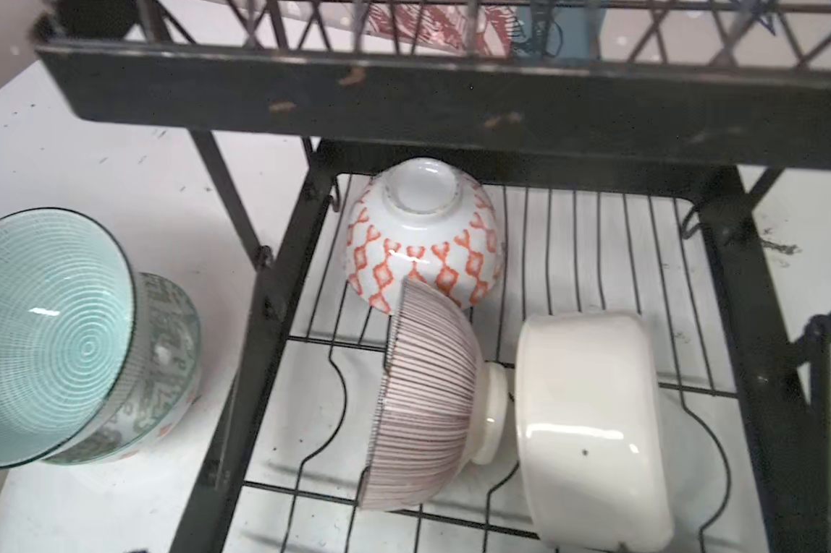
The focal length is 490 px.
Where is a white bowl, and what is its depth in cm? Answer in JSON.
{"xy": [421, 217], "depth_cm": 29.6}
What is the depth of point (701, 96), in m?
0.087
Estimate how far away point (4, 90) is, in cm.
55.2
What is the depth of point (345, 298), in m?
0.366
